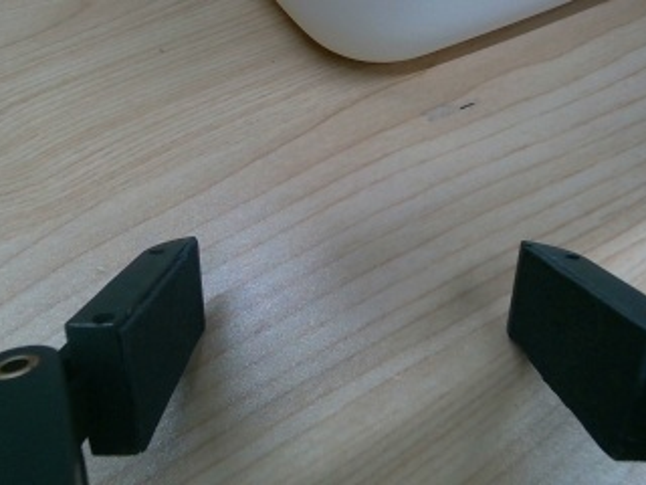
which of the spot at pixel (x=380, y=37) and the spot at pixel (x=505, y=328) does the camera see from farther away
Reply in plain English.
Between the spot at pixel (x=505, y=328) and the spot at pixel (x=380, y=37), the one that lies farther from the camera is the spot at pixel (x=380, y=37).
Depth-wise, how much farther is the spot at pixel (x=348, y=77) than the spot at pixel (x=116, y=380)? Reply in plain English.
Relative to the camera, the spot at pixel (x=348, y=77) is deeper than the spot at pixel (x=116, y=380) by 8.3 cm.
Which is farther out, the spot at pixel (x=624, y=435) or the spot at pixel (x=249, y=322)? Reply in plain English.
Of the pair the spot at pixel (x=624, y=435) and the spot at pixel (x=249, y=322), the one farther out is the spot at pixel (x=249, y=322).
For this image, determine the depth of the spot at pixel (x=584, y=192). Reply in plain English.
From where the picture was taken, the spot at pixel (x=584, y=192) is about 12.5 cm away.
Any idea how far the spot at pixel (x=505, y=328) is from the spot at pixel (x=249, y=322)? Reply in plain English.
As the crow flies, the spot at pixel (x=505, y=328) to the spot at pixel (x=249, y=322) is 6.1 cm.
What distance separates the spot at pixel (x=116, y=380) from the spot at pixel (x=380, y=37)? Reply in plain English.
Measured in 3D, the distance from the spot at pixel (x=116, y=380) to the spot at pixel (x=380, y=37) is 11.8 cm.
